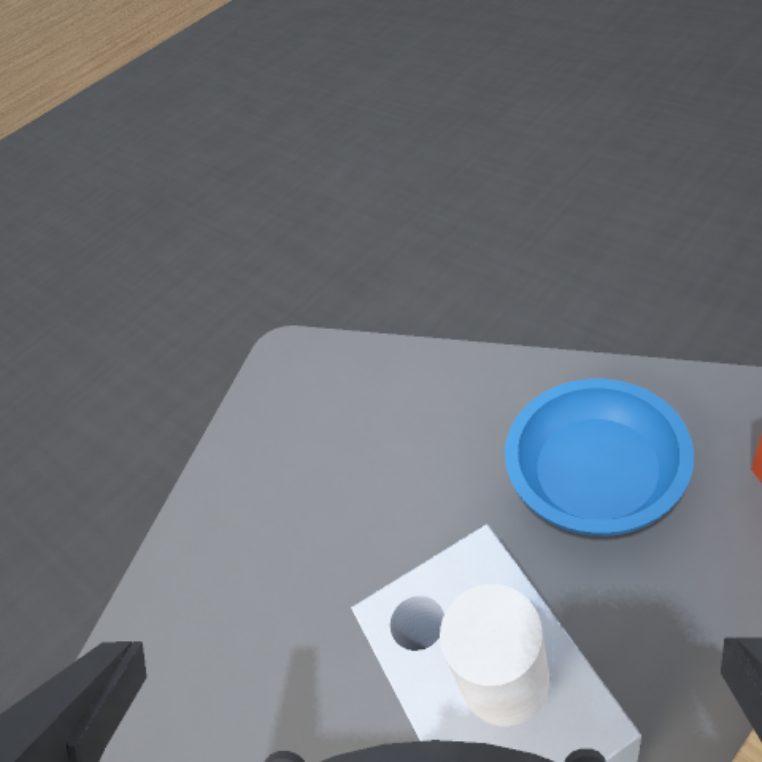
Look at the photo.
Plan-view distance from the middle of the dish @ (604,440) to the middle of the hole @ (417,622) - 87 mm
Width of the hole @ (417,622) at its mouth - 15 mm
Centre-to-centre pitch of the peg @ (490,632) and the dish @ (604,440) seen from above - 89 mm
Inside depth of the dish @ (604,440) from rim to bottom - 11 mm
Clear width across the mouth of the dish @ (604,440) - 54 mm
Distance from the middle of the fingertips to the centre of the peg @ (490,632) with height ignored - 15 mm
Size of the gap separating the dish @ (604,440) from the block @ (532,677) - 21 mm
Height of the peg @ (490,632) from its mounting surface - 31 mm
